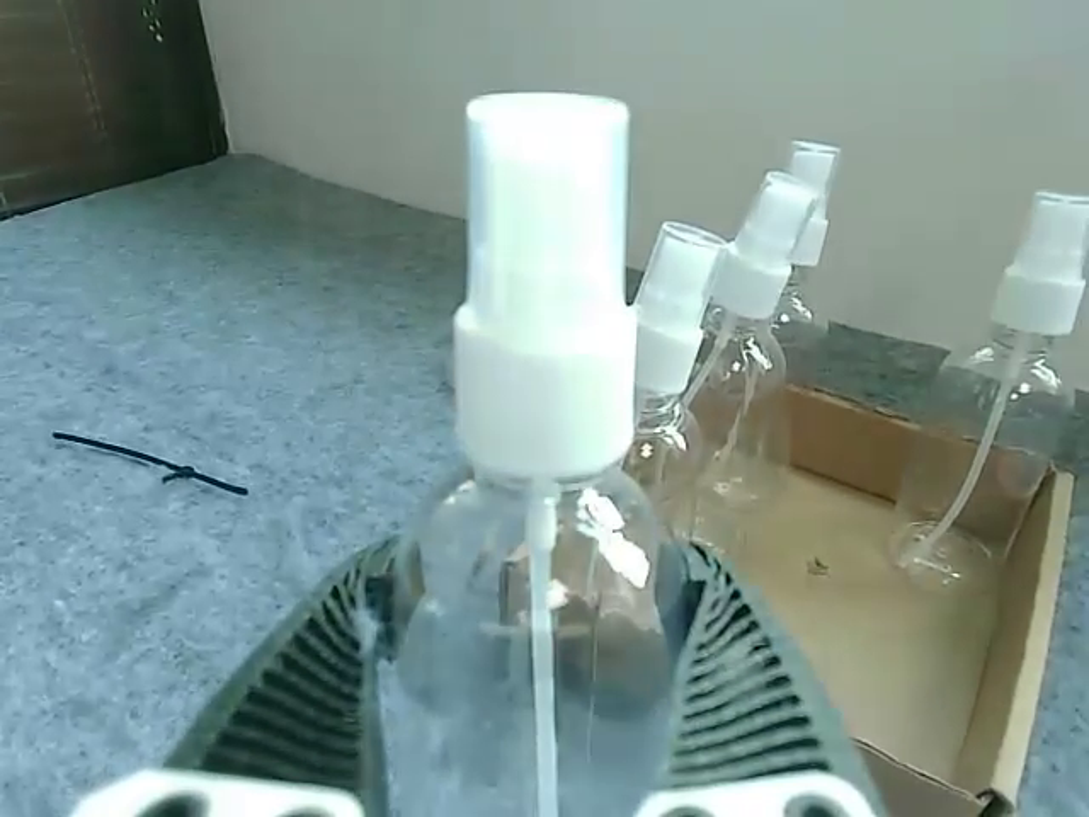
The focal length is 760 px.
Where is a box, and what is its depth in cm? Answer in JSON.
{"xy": [931, 676], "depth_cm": 25.7}
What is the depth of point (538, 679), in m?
0.104
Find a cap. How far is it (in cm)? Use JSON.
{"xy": [541, 322], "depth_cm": 8.9}
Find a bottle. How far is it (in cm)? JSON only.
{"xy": [996, 407], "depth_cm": 25.2}
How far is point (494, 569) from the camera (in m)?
0.103
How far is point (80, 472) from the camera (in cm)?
33.7
